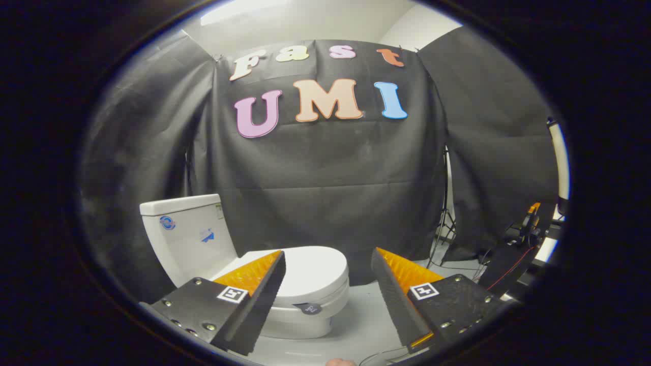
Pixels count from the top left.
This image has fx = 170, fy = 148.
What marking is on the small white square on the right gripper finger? a black-and-white square tag pattern
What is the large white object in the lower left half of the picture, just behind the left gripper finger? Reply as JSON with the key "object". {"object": "toilet"}
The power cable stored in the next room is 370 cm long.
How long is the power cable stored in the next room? The power cable stored in the next room is 370 cm long.
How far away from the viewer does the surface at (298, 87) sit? I'd say 0.806 meters.
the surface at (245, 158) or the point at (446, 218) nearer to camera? The surface at (245, 158) is closer to the camera.
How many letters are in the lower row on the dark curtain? three letters
